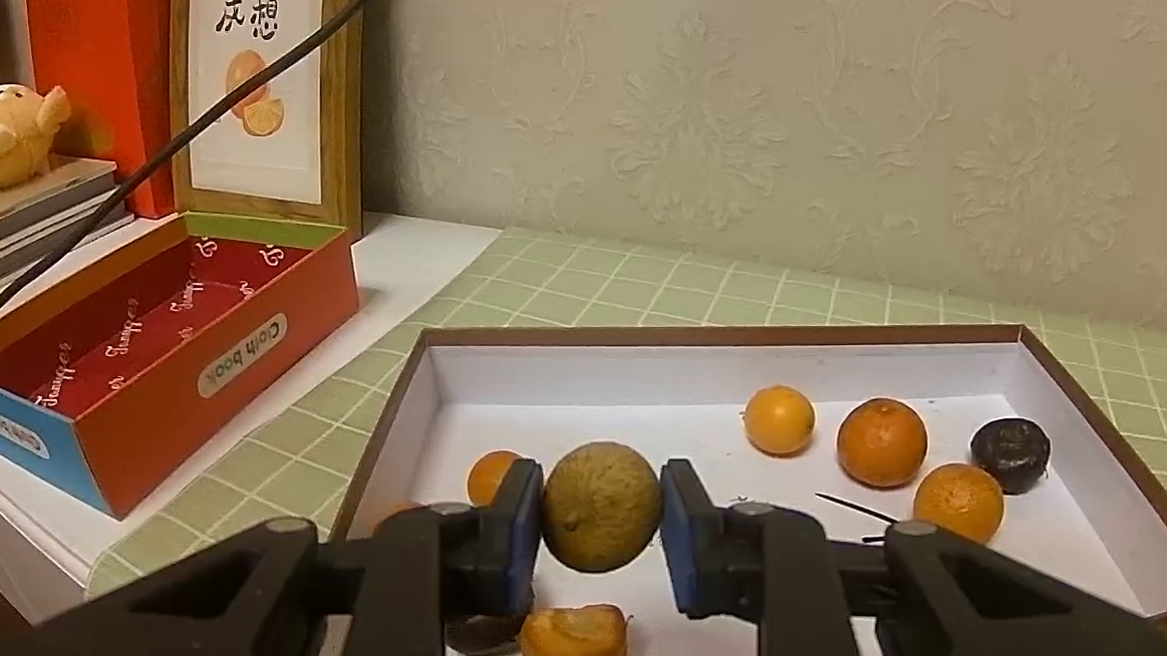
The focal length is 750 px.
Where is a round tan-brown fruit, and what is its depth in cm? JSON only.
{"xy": [602, 495], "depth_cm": 14.1}
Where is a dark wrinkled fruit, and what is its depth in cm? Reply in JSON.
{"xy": [1014, 449], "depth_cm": 31.2}
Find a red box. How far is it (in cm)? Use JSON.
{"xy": [117, 349], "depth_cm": 43.9}
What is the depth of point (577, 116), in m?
0.582
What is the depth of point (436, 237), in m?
0.611
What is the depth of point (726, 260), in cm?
54.3
